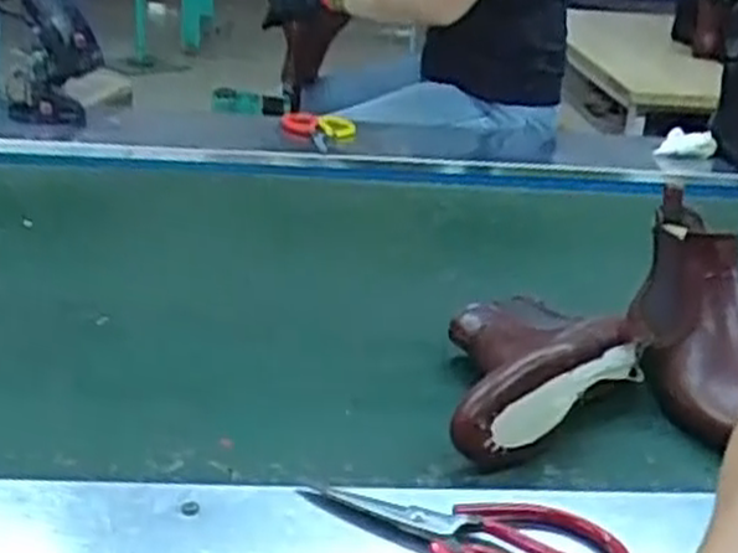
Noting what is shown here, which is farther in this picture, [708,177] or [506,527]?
[708,177]

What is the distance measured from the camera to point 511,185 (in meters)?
1.328

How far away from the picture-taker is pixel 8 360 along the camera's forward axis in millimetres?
851

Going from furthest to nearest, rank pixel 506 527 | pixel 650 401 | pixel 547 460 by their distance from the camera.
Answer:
pixel 650 401
pixel 547 460
pixel 506 527

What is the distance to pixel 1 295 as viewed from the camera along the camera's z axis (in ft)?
2.973

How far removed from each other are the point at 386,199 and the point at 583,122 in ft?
4.662

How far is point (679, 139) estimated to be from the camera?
145.9 cm

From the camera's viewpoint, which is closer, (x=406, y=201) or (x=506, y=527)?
(x=506, y=527)

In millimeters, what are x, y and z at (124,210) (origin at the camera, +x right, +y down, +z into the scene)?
(-335, -91, 1301)

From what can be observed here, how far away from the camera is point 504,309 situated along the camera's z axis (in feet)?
2.779

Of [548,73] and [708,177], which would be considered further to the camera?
[548,73]

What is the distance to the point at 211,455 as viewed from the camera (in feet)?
2.247

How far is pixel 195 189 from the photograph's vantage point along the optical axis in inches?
51.55

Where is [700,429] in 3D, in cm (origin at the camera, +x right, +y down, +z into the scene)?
(27.6, 12.8, 79.9)

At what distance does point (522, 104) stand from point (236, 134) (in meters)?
0.488

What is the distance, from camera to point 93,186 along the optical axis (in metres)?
1.297

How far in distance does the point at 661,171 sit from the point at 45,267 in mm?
875

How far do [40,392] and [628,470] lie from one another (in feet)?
1.630

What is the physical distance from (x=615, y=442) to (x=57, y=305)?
1.708ft

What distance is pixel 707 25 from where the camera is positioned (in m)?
2.393

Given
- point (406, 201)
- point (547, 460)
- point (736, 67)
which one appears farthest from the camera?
point (736, 67)

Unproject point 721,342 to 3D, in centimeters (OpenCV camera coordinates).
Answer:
(28.7, 5.4, 78.2)

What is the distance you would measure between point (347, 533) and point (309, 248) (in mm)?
757
